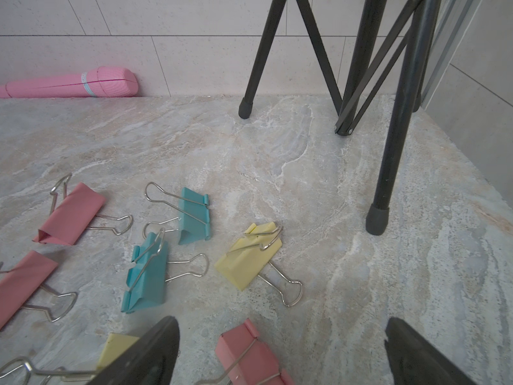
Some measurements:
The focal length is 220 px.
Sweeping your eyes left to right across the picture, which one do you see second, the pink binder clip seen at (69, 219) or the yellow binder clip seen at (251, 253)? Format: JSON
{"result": "the yellow binder clip"}
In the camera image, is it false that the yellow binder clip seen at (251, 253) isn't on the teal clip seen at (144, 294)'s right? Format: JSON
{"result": "yes"}
